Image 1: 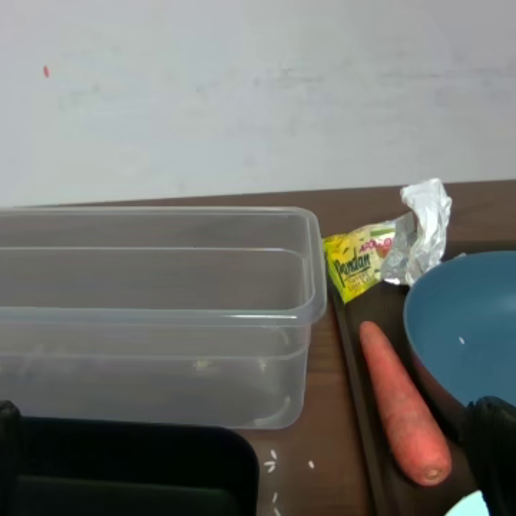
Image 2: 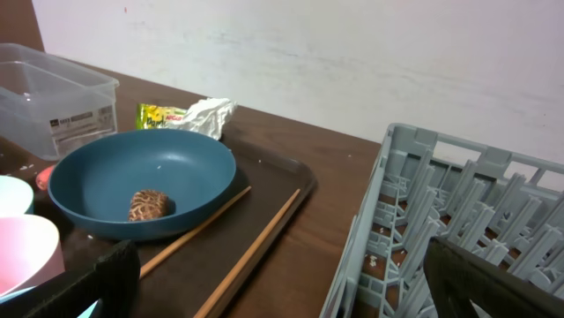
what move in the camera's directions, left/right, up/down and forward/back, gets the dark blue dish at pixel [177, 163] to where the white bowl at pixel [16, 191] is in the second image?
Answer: left 11.4 cm; down 2.6 cm; back 13.8 cm
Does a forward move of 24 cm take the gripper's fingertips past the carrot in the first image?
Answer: yes
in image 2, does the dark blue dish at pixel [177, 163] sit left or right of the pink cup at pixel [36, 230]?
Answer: right
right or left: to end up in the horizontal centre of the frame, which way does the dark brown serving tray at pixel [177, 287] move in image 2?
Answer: right
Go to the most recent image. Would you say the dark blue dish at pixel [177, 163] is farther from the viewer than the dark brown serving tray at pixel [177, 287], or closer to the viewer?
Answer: farther
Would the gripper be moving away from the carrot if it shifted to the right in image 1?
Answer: no
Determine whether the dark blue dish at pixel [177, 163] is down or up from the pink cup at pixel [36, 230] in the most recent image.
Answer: up
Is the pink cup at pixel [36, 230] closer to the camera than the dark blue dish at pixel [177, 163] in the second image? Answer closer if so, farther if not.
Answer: closer
